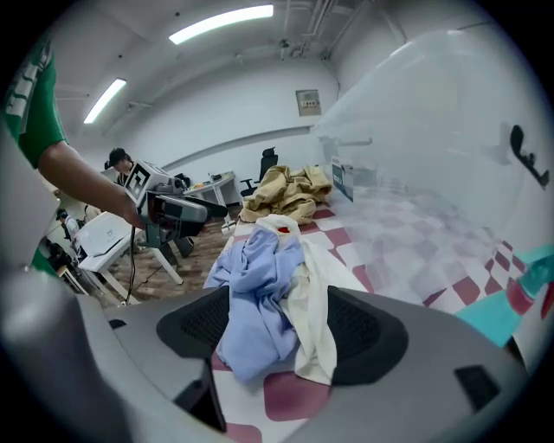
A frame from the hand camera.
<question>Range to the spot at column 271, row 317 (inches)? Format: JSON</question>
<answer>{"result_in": 5.9}</answer>
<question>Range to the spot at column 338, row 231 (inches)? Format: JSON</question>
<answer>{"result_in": 13.7}</answer>
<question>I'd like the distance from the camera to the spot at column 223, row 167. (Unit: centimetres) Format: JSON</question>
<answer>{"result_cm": 269.4}</answer>
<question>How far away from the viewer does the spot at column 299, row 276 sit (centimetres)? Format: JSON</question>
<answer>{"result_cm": 19.2}</answer>
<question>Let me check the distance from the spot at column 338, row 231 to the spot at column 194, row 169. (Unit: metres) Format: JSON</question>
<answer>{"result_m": 3.413}</answer>
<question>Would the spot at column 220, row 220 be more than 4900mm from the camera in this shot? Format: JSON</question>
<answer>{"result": false}</answer>
